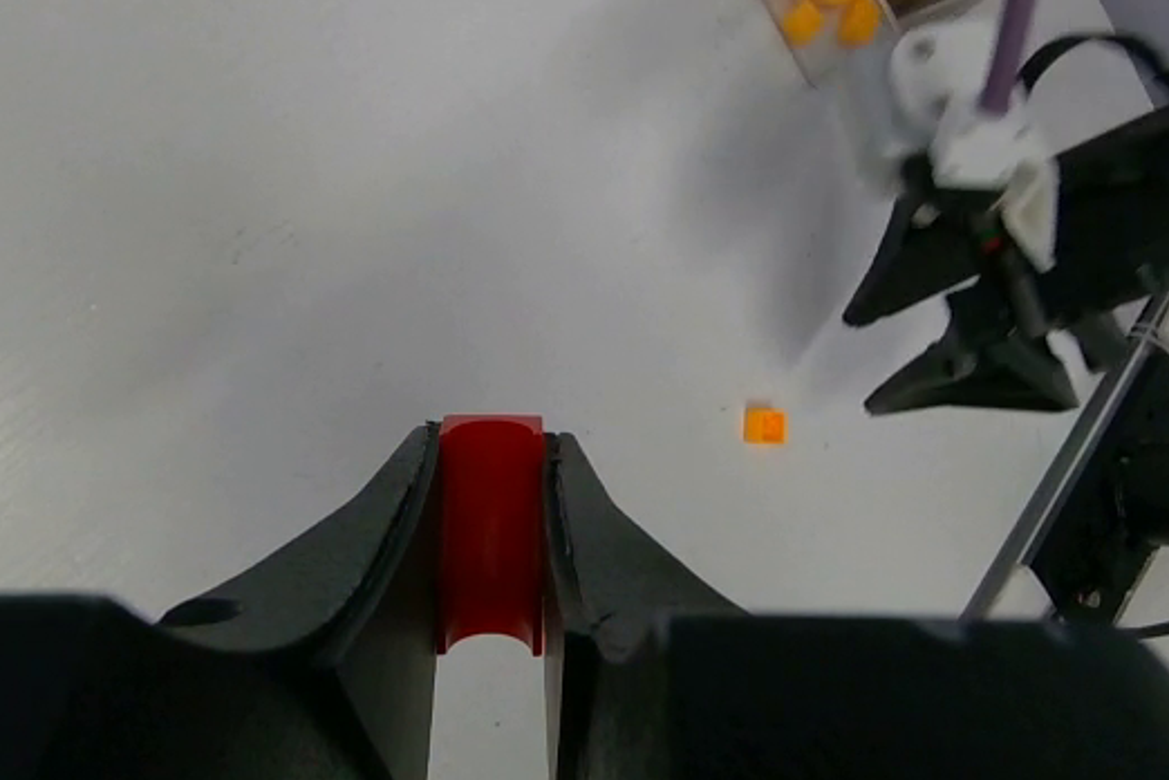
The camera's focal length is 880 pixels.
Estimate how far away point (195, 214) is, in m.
0.31
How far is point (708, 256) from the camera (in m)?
0.41
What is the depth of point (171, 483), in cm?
30.0
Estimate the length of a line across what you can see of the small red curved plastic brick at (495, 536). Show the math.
Actual size ≈ 1.1 cm
Opposite edges: (442, 536), (543, 536)
Size in pixels = 543 - 442 = 101 px
